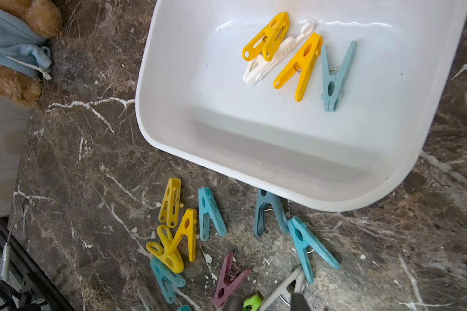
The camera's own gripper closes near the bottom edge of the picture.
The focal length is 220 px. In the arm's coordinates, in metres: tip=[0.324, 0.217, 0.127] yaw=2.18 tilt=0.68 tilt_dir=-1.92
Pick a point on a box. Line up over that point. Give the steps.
Box: pixel (144, 101)
Going straight down, the gripper lands at: (316, 254)
Gap right in the picture ≈ -0.157 m
Gap up in the picture ≈ 0.135 m
Picture right, in the arm's axes = (cos(yaw), sin(yaw)) = (cos(2.18), sin(2.18)) = (-0.572, 0.820)
Picture up, in the arm's axes = (-sin(yaw), cos(yaw)) = (-0.820, -0.572)
Move = gap right · picture right + gap up · picture up = -0.157 · (-0.572, 0.820) + 0.135 · (-0.820, -0.572) = (-0.021, -0.206) m
Goal = tip + move = (0.324, 0.217) + (-0.021, -0.206) = (0.303, 0.011) m
Length of the move = √((-0.021)² + (-0.206)²) = 0.207 m
Lined up already (within 0.02 m)? 0.207 ≥ 0.02, so no
